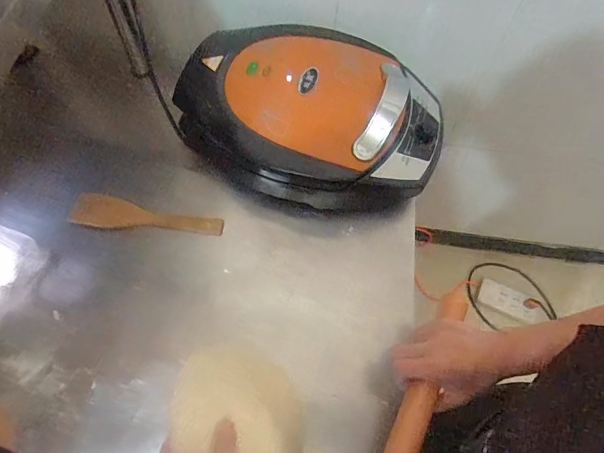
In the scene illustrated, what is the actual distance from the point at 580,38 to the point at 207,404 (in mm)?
772

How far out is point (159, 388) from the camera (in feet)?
1.767

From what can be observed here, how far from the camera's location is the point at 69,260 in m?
0.614

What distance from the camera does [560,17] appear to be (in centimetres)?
62.6

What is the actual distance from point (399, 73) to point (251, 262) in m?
0.381

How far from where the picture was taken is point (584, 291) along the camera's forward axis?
142.2 centimetres

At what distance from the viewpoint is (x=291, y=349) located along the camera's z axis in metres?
0.580

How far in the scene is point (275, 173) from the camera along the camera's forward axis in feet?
1.963

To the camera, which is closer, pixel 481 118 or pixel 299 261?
pixel 299 261

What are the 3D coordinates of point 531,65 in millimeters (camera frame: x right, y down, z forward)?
(412, -290, 743)

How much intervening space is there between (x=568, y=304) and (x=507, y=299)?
0.252 metres

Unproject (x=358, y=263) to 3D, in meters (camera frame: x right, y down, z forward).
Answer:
(0.085, 0.056, 0.627)

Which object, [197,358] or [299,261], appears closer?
[197,358]

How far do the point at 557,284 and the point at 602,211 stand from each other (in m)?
0.357

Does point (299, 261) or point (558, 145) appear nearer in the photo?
point (299, 261)

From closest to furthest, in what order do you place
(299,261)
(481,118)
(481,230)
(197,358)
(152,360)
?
(197,358)
(152,360)
(299,261)
(481,118)
(481,230)

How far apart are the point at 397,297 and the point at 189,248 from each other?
320mm

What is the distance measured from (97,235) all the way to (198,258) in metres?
0.163

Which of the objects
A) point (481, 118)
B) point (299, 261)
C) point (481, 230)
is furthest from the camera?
point (481, 230)

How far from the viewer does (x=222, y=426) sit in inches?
14.25

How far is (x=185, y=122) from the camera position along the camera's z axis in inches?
25.50

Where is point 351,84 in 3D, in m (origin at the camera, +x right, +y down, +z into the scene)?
(0.080, -0.228, 0.658)

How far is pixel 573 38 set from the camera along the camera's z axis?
673 millimetres
